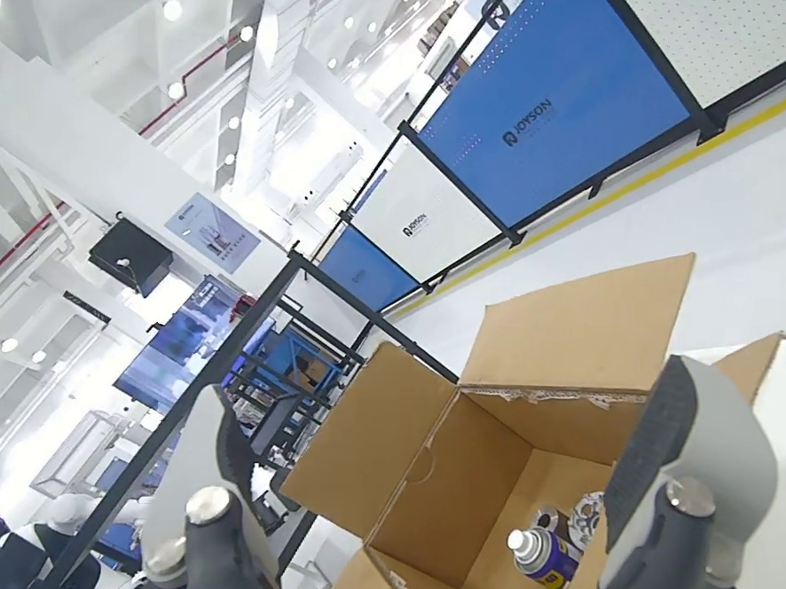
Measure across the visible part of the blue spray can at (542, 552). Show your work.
True span ~ 4.2 cm
Edges: (529, 577), (553, 533)
Span in pixels = sqrt((553 - 529)**2 + (577 - 533)**2) = 50 px
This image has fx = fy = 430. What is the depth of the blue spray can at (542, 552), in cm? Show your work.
Depth = focal length * true span / span in pixels = 430 * 4.2 / 50 = 36.1 cm
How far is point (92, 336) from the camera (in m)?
4.496
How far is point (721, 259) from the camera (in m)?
1.460
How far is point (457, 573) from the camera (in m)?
0.530
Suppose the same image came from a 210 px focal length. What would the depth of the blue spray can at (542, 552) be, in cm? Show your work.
Depth = focal length * true span / span in pixels = 210 * 4.2 / 50 = 17.6 cm
